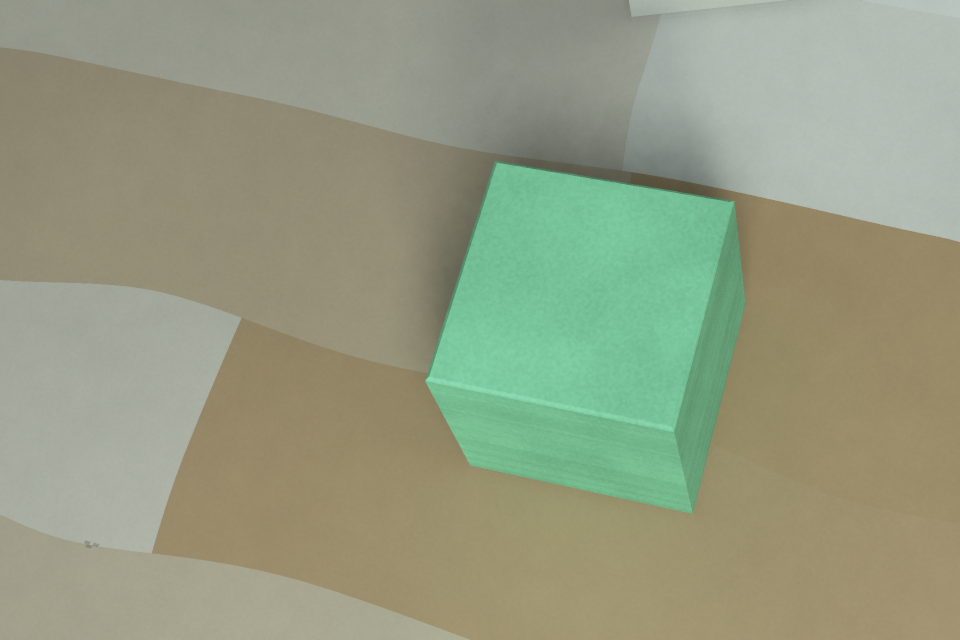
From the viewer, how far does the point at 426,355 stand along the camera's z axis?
38.6 cm

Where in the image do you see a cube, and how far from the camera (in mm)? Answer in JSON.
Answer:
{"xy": [592, 334], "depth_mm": 329}

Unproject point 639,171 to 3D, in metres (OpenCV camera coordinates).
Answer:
(0.035, -0.032, 0.396)

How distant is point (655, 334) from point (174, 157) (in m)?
0.143

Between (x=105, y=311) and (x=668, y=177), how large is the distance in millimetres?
129

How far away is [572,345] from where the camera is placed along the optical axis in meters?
0.329

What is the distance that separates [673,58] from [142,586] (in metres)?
0.164

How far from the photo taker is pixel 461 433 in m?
0.355

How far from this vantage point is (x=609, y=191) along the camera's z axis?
341 millimetres

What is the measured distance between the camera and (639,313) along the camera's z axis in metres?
0.330

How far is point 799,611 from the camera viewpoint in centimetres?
34.9

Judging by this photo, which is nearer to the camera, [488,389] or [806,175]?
[488,389]

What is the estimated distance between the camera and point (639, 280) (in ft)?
1.090

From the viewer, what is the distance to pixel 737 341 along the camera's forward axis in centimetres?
37.5

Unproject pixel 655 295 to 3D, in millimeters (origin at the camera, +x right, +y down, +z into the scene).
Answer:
(32, -4, 330)

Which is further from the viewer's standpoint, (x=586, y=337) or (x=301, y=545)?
(x=301, y=545)

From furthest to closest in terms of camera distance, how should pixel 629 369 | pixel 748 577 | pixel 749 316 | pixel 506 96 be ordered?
pixel 506 96
pixel 749 316
pixel 748 577
pixel 629 369

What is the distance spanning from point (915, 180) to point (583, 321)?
95 millimetres
